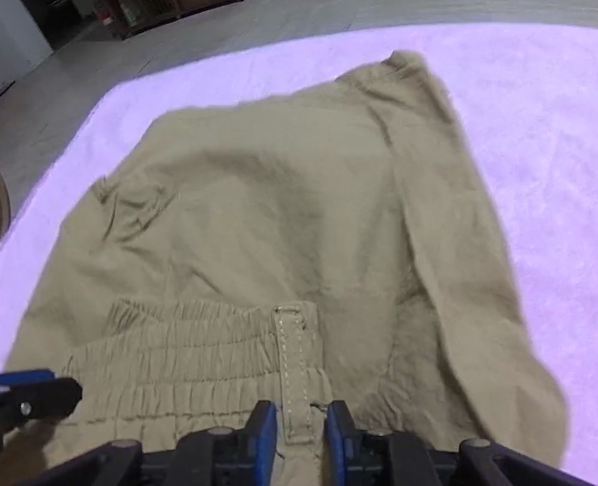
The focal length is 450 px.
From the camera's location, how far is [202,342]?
207 millimetres

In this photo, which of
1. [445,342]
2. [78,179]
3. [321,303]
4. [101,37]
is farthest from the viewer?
[101,37]

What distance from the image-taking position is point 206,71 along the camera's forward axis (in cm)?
47.2

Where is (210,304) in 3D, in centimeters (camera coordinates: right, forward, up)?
(-4.5, 22.1, -3.0)

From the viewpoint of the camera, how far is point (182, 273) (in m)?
0.244

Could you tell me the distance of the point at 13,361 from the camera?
240 millimetres

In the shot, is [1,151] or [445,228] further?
[1,151]

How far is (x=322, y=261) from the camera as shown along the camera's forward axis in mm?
215

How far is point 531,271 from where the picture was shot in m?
0.204

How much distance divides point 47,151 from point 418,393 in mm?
1824

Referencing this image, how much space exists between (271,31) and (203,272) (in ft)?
5.099

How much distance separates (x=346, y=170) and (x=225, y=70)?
27.3 cm

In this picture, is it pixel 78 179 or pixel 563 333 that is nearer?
pixel 563 333

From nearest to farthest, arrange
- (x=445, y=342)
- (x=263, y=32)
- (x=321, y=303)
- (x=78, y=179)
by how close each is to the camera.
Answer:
(x=445, y=342) → (x=321, y=303) → (x=78, y=179) → (x=263, y=32)

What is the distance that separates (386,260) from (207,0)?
2.241 metres

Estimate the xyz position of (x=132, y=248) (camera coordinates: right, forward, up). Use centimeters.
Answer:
(-10.5, 27.1, -0.1)

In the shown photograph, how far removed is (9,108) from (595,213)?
3.192 metres

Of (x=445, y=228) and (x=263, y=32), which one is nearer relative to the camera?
(x=445, y=228)

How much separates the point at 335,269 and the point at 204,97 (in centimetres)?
29.1

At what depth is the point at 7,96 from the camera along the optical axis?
2725 mm

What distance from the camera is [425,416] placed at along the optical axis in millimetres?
153

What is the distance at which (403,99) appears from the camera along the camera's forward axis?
0.289 m

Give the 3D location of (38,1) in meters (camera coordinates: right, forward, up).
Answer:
(-2.491, 3.350, 2.451)
